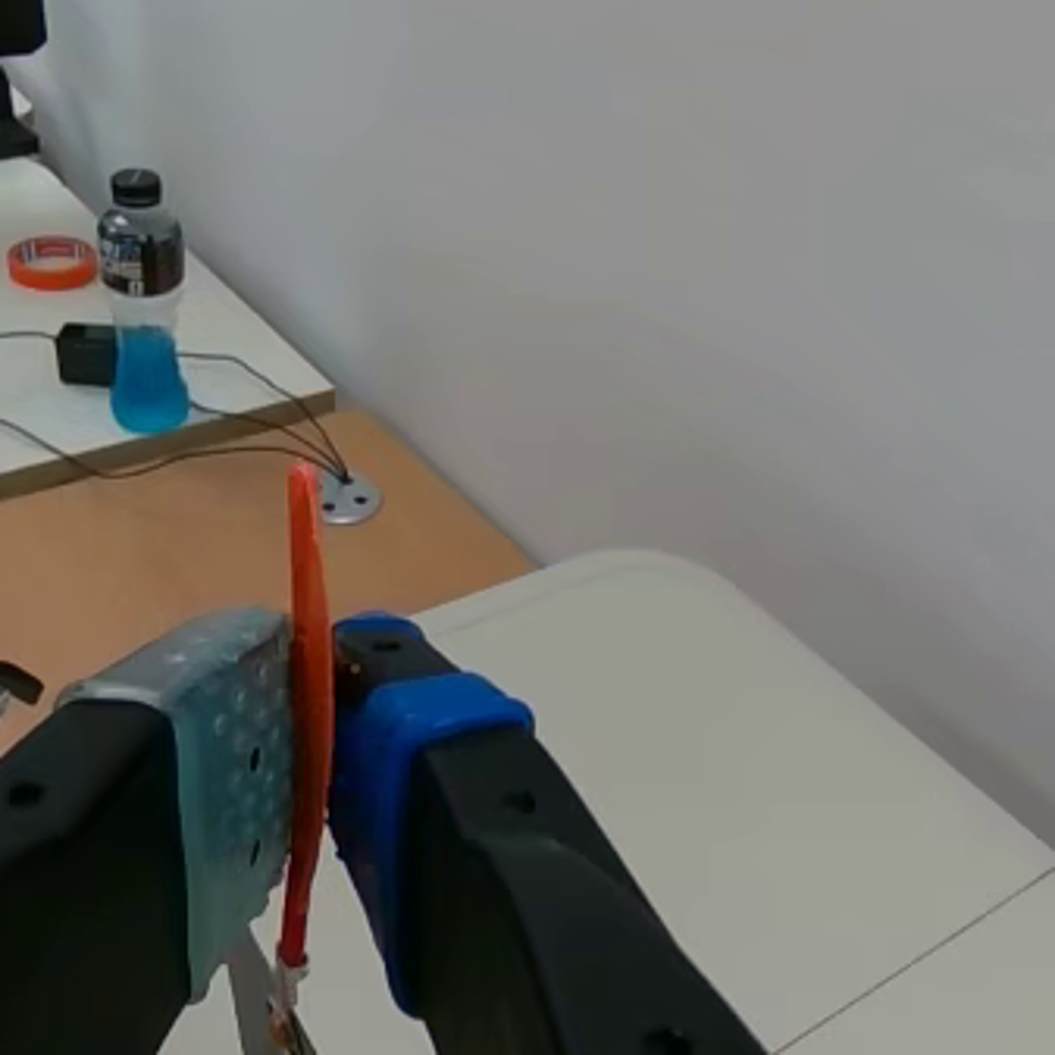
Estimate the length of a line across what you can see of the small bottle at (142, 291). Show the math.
Real size ≈ 22.2 cm
Endpoints: (138, 170), (148, 429)
Size in the image = √((148 − 138)² + (429 − 170)²) = 259 px
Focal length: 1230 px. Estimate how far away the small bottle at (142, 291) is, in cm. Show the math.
Depth = focal length × real size / size in the image = 1230 × 22.2 / 259 = 105.4 cm
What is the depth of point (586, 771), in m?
0.56
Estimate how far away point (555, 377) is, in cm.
91.9
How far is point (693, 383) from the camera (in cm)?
80.9
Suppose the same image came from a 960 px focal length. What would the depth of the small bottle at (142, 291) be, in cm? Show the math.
Depth = focal length × real size / size in the image = 960 × 22.2 / 259 = 82.3 cm
